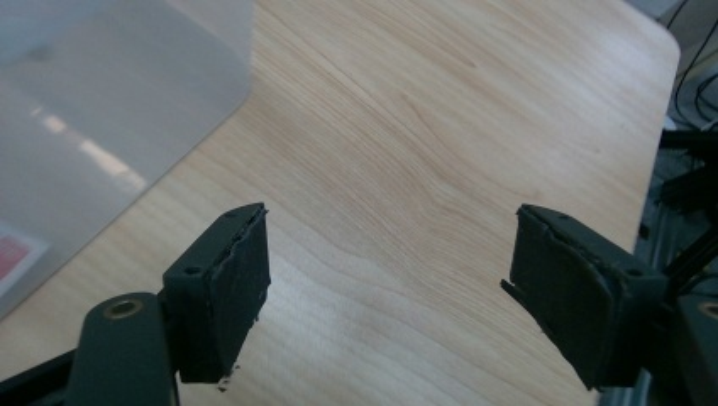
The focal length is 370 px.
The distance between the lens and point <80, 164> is 157 millimetres.
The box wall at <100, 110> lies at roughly 168 millimetres from the camera.
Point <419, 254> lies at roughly 181 millimetres from the camera.
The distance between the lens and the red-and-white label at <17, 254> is 138 millimetres.
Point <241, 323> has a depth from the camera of 81 millimetres.
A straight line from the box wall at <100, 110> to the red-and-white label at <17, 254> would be 70 millimetres long.
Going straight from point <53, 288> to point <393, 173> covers 154 millimetres.
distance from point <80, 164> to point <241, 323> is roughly 128 millimetres
